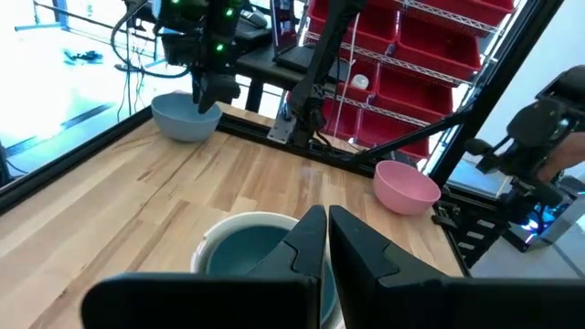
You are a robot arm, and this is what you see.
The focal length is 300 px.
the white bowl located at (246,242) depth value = 37.6 cm
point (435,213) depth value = 71.9 cm
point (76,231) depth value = 40.1 cm
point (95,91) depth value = 257.8 cm
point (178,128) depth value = 62.0 cm
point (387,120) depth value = 222.2 cm
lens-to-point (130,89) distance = 273.0 cm
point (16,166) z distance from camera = 162.6 cm
